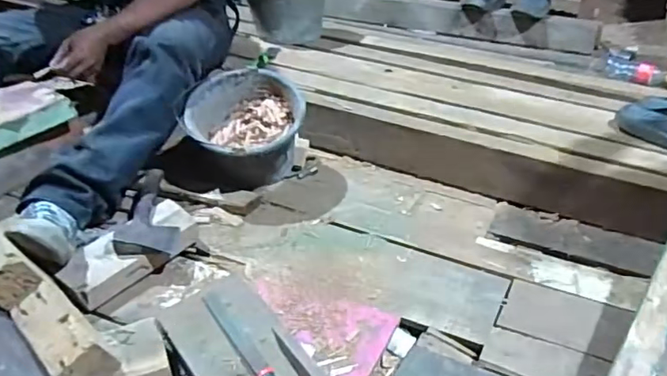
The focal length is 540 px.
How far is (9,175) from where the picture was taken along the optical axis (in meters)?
1.285

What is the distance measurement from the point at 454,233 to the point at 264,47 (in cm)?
82.4

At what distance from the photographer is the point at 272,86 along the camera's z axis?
1.284 m

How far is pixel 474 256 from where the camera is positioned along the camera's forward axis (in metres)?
1.046

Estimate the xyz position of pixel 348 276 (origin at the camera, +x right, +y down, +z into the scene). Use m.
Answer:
(0.033, 0.171, 1.027)

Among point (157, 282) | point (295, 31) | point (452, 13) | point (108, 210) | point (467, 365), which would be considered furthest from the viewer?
point (452, 13)

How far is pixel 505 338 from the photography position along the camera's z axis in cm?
88.1

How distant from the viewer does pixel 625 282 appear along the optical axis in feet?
3.079

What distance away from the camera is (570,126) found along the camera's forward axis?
3.910ft

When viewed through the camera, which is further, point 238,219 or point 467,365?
point 238,219

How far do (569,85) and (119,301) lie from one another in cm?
116.1

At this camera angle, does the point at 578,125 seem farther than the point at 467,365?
Yes

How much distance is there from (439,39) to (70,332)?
1.534 m

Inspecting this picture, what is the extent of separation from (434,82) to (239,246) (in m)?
0.656

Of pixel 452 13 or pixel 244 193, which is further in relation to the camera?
pixel 452 13

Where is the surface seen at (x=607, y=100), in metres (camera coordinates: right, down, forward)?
(0.666, -0.213, 1.234)

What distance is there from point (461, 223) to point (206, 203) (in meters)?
0.552

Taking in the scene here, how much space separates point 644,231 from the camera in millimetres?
983

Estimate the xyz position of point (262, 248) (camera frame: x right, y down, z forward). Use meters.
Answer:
(-0.136, 0.124, 1.104)

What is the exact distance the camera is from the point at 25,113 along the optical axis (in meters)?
1.236

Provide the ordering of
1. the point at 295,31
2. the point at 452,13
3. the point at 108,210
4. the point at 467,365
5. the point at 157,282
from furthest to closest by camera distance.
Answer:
the point at 452,13 > the point at 295,31 > the point at 108,210 > the point at 157,282 > the point at 467,365

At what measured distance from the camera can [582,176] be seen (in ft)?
3.469

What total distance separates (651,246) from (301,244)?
0.704 m
